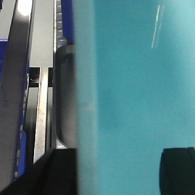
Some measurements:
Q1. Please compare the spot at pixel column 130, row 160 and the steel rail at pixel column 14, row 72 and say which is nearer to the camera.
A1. The spot at pixel column 130, row 160.

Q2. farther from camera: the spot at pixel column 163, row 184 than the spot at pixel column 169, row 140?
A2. No.

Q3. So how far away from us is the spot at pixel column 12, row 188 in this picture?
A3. About 0.088 metres.

